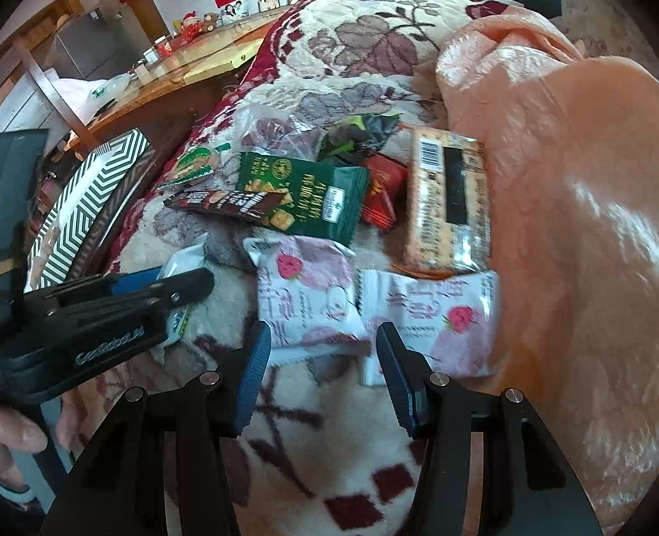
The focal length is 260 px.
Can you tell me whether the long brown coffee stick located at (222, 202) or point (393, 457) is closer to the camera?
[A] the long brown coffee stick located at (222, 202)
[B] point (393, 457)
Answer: B
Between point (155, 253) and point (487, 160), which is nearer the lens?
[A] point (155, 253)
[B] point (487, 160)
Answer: B
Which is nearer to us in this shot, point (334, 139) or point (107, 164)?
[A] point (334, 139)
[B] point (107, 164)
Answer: A
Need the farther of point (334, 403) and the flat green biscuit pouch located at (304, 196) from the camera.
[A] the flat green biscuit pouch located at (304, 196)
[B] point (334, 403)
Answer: A
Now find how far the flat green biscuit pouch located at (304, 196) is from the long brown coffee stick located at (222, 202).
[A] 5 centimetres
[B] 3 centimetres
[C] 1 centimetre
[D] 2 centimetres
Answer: A
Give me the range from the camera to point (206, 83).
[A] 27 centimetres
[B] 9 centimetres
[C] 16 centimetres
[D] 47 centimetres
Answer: D
